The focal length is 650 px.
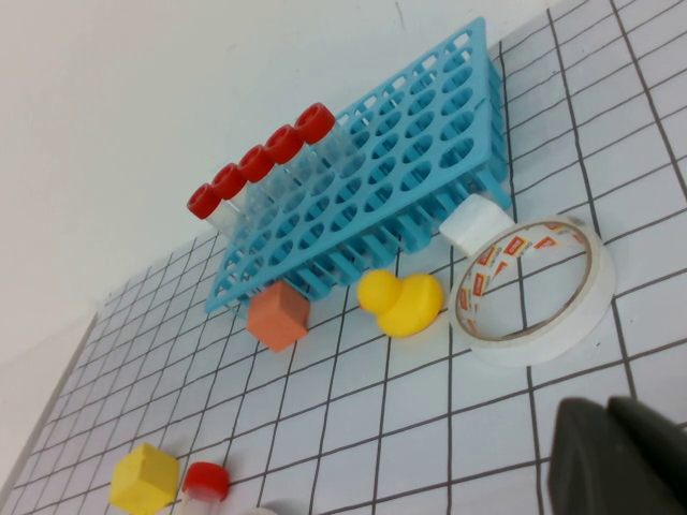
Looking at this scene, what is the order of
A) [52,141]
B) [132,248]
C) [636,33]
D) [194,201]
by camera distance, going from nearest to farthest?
[636,33] < [194,201] < [52,141] < [132,248]

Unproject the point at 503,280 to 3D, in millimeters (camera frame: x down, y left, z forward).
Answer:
(8, -93, 358)

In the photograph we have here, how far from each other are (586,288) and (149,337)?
46.0cm

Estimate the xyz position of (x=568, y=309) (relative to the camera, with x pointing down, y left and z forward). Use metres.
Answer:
(0.020, -0.106, 0.298)

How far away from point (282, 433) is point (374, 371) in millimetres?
72

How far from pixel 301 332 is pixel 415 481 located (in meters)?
0.16

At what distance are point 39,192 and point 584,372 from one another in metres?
0.67

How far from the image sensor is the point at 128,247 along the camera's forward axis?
0.80m

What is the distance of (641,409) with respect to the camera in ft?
0.35

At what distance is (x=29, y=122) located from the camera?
695 mm

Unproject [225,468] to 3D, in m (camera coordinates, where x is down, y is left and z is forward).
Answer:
(0.131, 0.071, 0.420)

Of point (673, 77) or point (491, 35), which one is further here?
point (491, 35)

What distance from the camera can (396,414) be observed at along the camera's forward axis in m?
0.35

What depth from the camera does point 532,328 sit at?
0.31m

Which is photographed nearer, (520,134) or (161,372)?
(520,134)

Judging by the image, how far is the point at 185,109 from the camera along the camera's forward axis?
2.145 feet

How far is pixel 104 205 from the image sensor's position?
2.494 feet

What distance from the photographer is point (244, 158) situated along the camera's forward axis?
0.50 metres

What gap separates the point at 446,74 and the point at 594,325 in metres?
0.23

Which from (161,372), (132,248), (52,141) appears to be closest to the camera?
(161,372)

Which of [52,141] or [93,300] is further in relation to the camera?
[93,300]

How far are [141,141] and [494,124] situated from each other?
1.331 feet

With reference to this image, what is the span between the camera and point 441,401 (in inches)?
13.15
